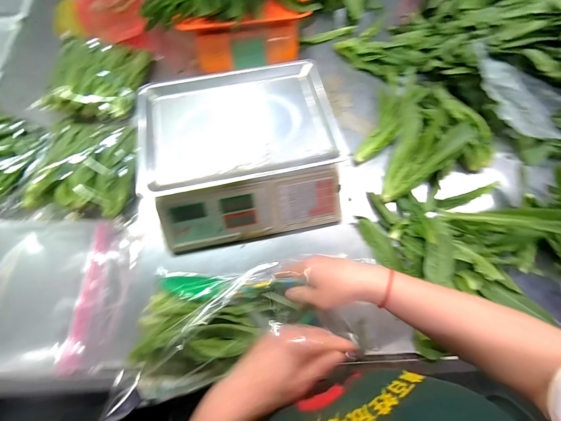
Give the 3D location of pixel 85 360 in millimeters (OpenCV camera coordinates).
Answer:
(-307, 235, 412)

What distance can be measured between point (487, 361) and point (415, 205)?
28.2 cm

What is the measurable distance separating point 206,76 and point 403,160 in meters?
0.43

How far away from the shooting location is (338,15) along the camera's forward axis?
0.73 meters

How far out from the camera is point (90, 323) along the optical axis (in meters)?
0.43

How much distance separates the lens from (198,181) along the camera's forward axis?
430mm

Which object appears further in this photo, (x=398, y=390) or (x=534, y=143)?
(x=534, y=143)

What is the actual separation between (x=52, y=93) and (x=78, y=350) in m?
0.50

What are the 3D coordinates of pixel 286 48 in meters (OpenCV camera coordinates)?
(0.015, -0.381, 0.611)

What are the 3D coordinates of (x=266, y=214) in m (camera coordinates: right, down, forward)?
(-0.025, 0.007, 0.471)

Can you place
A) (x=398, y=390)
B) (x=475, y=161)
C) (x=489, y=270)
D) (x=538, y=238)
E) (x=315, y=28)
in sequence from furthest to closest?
(x=315, y=28) > (x=475, y=161) > (x=538, y=238) > (x=489, y=270) > (x=398, y=390)

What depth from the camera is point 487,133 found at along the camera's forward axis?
0.53m

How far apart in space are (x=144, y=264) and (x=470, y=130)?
2.253 ft

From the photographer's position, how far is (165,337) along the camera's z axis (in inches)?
13.74

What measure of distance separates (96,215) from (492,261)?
2.315ft

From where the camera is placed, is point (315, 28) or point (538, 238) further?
point (315, 28)

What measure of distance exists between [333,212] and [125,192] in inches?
15.54

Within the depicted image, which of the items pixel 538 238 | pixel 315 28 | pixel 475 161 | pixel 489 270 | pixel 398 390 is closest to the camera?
pixel 398 390

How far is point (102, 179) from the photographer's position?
47.6cm

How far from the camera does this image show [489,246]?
473mm

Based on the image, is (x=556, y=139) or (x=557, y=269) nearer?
(x=557, y=269)

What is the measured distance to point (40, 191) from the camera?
448 millimetres

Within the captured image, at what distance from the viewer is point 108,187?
47.3cm
